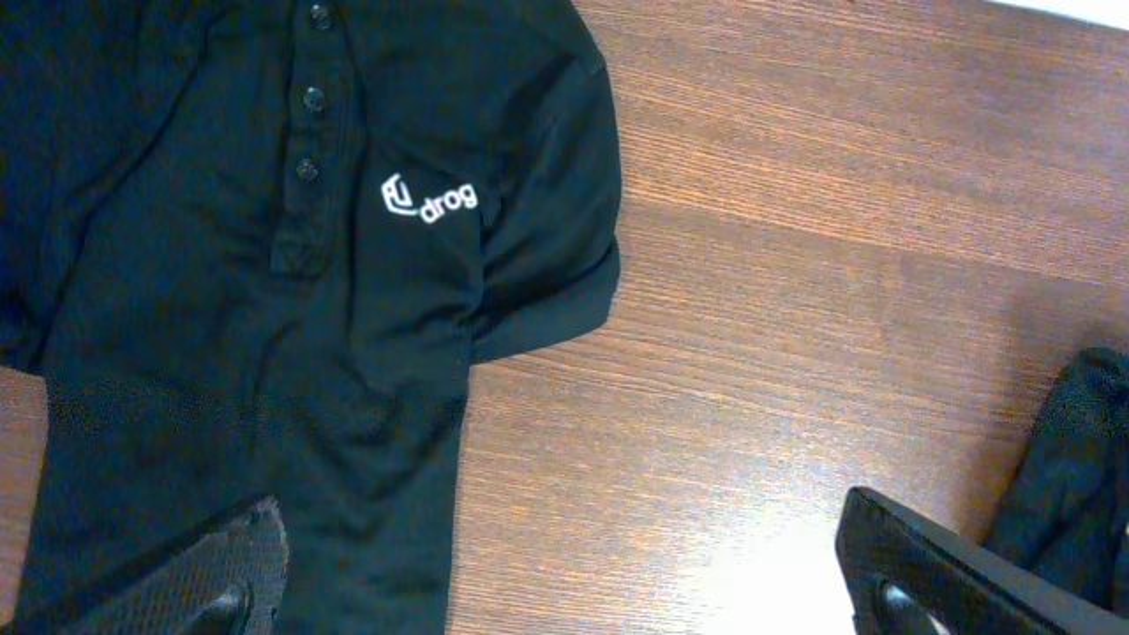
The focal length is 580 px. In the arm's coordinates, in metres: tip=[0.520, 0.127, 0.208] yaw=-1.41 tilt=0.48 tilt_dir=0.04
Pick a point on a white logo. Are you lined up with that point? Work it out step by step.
White logo: pixel (461, 200)
Spot straight below the gripper: (538, 390)
Error right in the image ≈ -0.040 m
Error up in the image ≈ 0.097 m
Image right, in the arm's axes = (cos(yaw), sin(yaw)) = (cos(-1.41), sin(-1.41)) = (0.160, -0.987)
Image up, in the arm's axes = (-sin(yaw), cos(yaw)) = (0.987, 0.160)
Move = error right × image right + error up × image up = -0.040 × (0.160, -0.987) + 0.097 × (0.987, 0.160) = (0.089, 0.055) m
New position = tip + move = (0.520, 0.127) + (0.089, 0.055) = (0.609, 0.182) m
Length of the move = √(0.089² + 0.055²) = 0.105 m
Lined up (within 0.02 m)? 0.105 ≥ 0.02, so no
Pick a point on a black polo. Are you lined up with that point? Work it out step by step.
Black polo: pixel (311, 175)
Spot straight below the gripper: (538, 390)
Error right in the image ≈ -0.115 m
Error up in the image ≈ 0.109 m
Image right, in the arm's axes = (cos(yaw), sin(yaw)) = (cos(-1.41), sin(-1.41)) = (0.160, -0.987)
Image up, in the arm's axes = (-sin(yaw), cos(yaw)) = (0.987, 0.160)
Move = error right × image right + error up × image up = -0.115 × (0.160, -0.987) + 0.109 × (0.987, 0.160) = (0.089, 0.131) m
New position = tip + move = (0.520, 0.127) + (0.089, 0.131) = (0.609, 0.258) m
Length of the move = √(0.089² + 0.131²) = 0.158 m
Lined up (within 0.02 m)? 0.158 ≥ 0.02, so no
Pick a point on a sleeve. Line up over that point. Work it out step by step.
Sleeve: pixel (551, 253)
Spot straight below the gripper: (538, 390)
Error right in the image ≈ 0.005 m
Error up in the image ≈ 0.071 m
Image right, in the arm's axes = (cos(yaw), sin(yaw)) = (cos(-1.41), sin(-1.41)) = (0.160, -0.987)
Image up, in the arm's axes = (-sin(yaw), cos(yaw)) = (0.987, 0.160)
Move = error right × image right + error up × image up = 0.005 × (0.160, -0.987) + 0.071 × (0.987, 0.160) = (0.071, 0.006) m
New position = tip + move = (0.520, 0.127) + (0.071, 0.006) = (0.591, 0.133) m
Length of the move = √(0.071² + 0.006²) = 0.071 m
Already lined up (within 0.02 m)? 0.071 ≥ 0.02, so no
